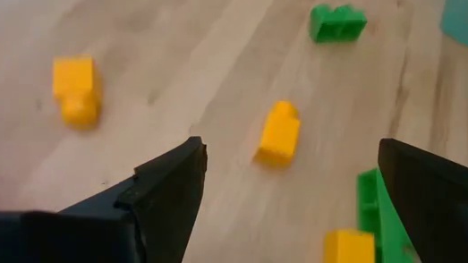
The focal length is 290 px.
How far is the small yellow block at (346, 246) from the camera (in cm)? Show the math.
Actual span ~ 4.0 cm
Endpoints: (325, 246), (374, 246)
Span in pixels = 374 - 325 = 49 px
Depth = focal length * actual span / span in pixels = 290 * 4.0 / 49 = 23.7 cm
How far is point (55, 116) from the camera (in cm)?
26.5
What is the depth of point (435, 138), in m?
0.339
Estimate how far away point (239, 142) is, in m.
0.288
